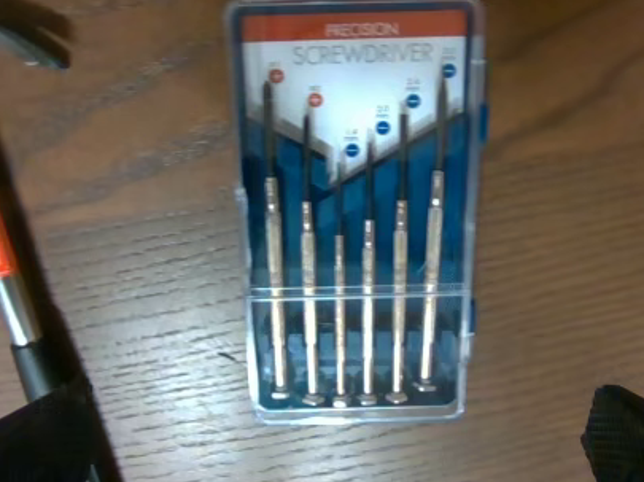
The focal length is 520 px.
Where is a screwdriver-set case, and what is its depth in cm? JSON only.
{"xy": [360, 67], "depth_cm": 15.1}
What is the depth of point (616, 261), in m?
0.174
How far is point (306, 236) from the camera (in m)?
0.161
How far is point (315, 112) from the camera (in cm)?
15.4
